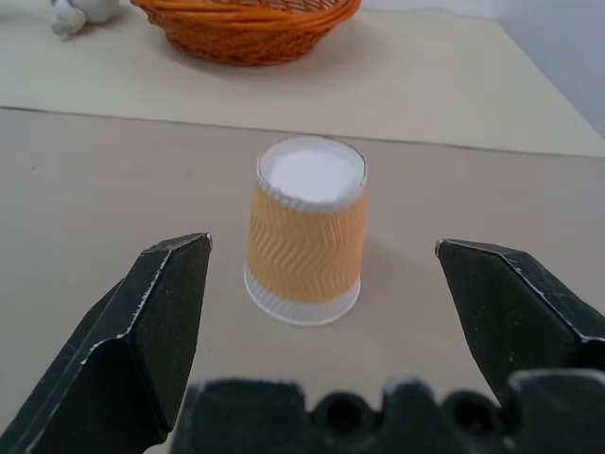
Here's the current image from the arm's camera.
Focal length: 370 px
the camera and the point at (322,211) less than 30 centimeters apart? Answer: Yes
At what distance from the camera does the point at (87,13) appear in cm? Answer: 44.6 centimeters
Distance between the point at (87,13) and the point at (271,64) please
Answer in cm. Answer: 23.7 centimeters
